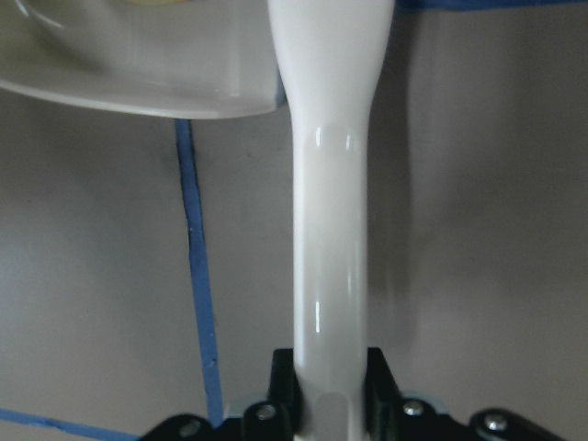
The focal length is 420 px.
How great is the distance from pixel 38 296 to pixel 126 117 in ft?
0.427

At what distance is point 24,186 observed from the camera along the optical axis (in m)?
0.231

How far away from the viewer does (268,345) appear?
0.222 meters

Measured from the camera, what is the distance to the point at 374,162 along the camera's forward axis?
0.182m

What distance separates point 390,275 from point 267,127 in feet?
0.285

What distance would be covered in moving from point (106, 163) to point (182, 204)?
4.5cm

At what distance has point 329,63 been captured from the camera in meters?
0.136

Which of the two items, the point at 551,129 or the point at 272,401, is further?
the point at 551,129

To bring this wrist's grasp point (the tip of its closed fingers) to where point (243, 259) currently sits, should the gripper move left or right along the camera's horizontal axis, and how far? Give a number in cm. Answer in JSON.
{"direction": "left", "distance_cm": 3.8}

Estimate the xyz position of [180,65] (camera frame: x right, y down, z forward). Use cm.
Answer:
(-5.3, -6.7, 18.8)

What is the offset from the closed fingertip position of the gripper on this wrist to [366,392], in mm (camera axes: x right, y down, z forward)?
(11, -2, -20)

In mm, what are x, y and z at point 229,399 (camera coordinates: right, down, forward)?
(-40, 102, 239)

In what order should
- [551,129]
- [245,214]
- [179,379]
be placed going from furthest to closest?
[179,379], [245,214], [551,129]

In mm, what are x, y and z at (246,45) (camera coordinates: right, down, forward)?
(-22, -72, 178)

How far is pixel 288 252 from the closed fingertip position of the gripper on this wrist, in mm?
64

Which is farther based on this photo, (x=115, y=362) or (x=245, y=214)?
(x=115, y=362)

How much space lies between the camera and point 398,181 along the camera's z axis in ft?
0.596

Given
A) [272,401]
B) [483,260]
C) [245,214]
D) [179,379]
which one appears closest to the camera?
[272,401]

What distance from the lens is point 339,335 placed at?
0.445 feet

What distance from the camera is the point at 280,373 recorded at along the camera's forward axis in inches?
5.39

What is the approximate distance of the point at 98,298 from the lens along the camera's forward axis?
0.242 metres

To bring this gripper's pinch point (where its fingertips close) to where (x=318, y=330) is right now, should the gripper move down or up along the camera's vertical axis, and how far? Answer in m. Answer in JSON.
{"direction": "up", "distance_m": 0.024}

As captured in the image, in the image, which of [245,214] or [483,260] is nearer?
[483,260]

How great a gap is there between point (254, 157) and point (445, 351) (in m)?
0.127

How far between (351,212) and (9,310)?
0.789ft

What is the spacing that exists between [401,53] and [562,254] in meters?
0.105

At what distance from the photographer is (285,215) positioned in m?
0.199
